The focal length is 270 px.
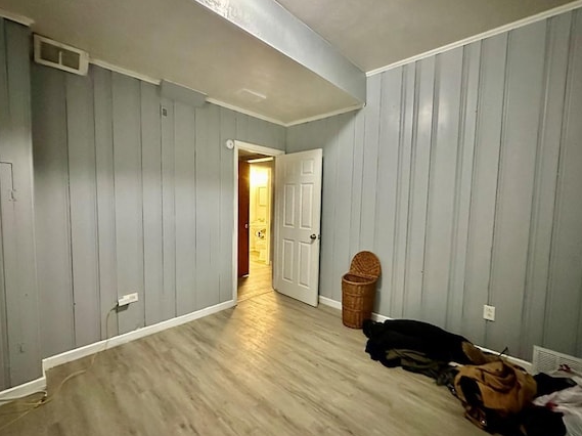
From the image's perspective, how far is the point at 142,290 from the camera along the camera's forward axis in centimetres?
254

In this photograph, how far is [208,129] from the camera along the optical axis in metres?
2.94

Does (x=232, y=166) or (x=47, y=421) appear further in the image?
(x=232, y=166)

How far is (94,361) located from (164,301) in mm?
704

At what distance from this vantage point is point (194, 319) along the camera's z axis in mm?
2921

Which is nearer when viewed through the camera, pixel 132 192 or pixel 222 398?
pixel 222 398

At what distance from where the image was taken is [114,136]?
90.7 inches

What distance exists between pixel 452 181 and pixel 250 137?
2.31 meters

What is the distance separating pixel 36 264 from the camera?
1.81 metres

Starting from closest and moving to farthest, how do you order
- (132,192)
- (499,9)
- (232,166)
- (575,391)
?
(575,391)
(499,9)
(132,192)
(232,166)

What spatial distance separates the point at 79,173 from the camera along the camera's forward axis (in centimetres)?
214

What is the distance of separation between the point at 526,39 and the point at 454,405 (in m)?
2.69

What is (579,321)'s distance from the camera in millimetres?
1856

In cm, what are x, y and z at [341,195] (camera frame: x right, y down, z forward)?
(61, -26, 322)

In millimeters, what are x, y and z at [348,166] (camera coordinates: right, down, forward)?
(677, -607, 3137)

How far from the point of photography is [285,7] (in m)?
1.90

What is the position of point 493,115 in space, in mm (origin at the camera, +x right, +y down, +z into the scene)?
(1650, -836, 2173)

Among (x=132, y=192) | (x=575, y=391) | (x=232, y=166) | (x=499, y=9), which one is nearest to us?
(x=575, y=391)

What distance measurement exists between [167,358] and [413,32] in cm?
336

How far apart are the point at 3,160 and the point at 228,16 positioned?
164cm

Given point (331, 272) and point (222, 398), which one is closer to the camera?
point (222, 398)

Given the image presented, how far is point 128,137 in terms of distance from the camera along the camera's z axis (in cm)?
238

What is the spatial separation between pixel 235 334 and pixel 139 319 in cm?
92
